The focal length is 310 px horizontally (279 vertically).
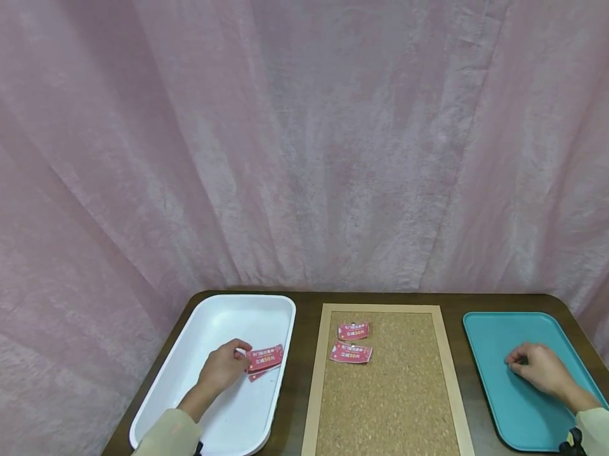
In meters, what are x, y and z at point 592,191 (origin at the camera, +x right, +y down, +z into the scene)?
(0.522, -0.072, 0.491)

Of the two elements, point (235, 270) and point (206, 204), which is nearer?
point (206, 204)

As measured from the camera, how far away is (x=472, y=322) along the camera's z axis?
2.296 ft

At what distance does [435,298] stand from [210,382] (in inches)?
22.23

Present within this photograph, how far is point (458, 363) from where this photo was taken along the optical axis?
0.63 m

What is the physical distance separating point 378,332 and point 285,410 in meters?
0.26

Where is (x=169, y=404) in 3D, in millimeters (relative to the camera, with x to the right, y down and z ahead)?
(-269, 395, 661)

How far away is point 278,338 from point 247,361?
0.09 meters

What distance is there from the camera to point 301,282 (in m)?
0.85

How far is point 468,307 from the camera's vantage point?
0.74 meters

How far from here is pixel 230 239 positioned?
30.02 inches

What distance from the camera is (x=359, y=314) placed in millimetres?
768

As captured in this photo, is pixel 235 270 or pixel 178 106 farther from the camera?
pixel 235 270

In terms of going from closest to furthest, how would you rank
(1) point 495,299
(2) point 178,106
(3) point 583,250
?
1. (2) point 178,106
2. (3) point 583,250
3. (1) point 495,299

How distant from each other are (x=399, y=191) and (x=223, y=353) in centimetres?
49.1

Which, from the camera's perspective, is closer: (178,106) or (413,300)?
(178,106)

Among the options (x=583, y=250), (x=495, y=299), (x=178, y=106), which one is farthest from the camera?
(x=495, y=299)

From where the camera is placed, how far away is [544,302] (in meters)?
0.73

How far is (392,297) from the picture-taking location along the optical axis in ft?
2.67

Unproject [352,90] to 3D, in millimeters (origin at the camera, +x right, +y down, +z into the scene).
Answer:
(73, -231, 457)

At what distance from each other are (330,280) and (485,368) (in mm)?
421

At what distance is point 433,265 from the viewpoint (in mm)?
724

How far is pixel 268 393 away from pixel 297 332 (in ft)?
0.54
